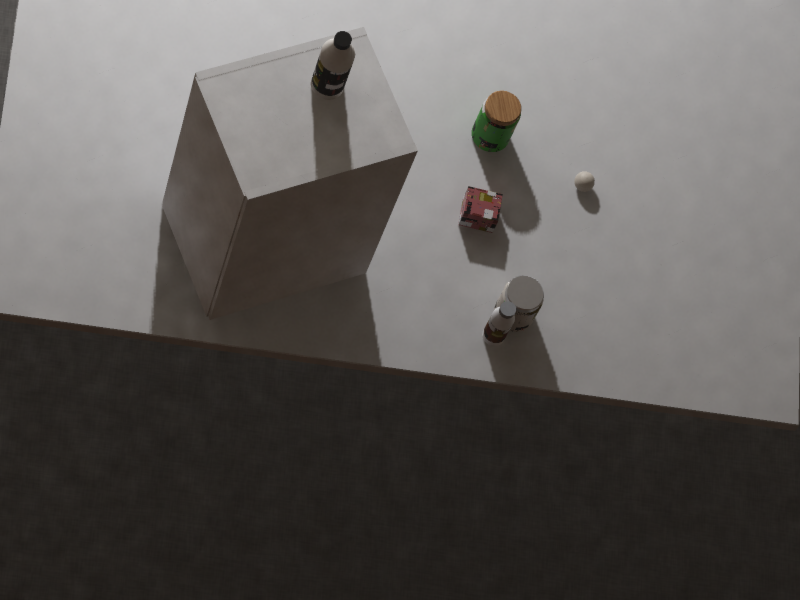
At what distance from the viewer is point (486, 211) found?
5481 mm

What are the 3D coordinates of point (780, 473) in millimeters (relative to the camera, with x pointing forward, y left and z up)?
(6405, -850, -388)

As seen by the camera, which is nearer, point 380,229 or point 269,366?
point 380,229

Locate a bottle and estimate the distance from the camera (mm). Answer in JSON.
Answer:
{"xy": [333, 66], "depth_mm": 4876}

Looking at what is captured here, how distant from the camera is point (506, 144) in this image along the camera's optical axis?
5.588 m

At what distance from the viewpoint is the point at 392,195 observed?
201.71 inches

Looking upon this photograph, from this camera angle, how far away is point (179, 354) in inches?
246.13

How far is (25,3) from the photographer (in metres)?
5.539

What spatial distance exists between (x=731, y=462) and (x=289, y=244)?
162.7 cm

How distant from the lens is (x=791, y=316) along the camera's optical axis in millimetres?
5574

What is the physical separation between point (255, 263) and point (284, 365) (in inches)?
44.87

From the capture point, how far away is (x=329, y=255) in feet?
17.315

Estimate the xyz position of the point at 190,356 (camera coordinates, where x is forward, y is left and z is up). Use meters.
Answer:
(6.255, 0.457, -0.123)

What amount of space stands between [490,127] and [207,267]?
0.651 meters

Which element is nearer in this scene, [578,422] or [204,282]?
[204,282]

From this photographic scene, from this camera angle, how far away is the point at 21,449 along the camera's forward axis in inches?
240.02

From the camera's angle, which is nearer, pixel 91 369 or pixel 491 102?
pixel 491 102

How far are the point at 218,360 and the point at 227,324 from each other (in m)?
0.924
